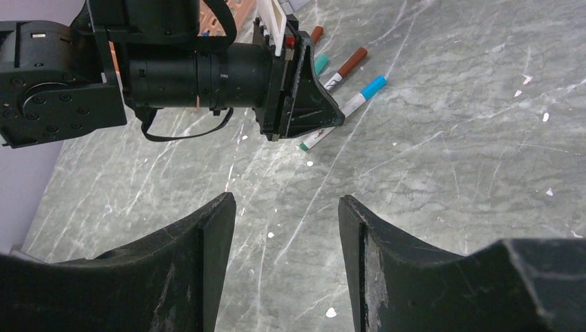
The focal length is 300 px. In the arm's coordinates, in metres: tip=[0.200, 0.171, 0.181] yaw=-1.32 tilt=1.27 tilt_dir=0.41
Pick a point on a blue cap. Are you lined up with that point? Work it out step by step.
Blue cap: at (375, 86)
Spot straight below the gripper: (375, 240)
Gap right in the picture ≈ 0.019 m
Gap up in the picture ≈ 0.167 m
Picture right, in the arm's axes = (cos(yaw), sin(yaw)) = (cos(-1.32), sin(-1.32)) = (0.248, -0.969)
Picture up, in the arm's axes = (-sin(yaw), cos(yaw)) = (0.969, 0.248)
Move = gap right × picture right + gap up × picture up = 0.019 × (0.248, -0.969) + 0.167 × (0.969, 0.248) = (0.167, 0.023) m
Goal = tip + move = (0.200, 0.171) + (0.167, 0.023) = (0.367, 0.194) m
Length of the move = √(0.167² + 0.023²) = 0.169 m
Lined up (within 0.02 m)? 0.169 ≥ 0.02, so no
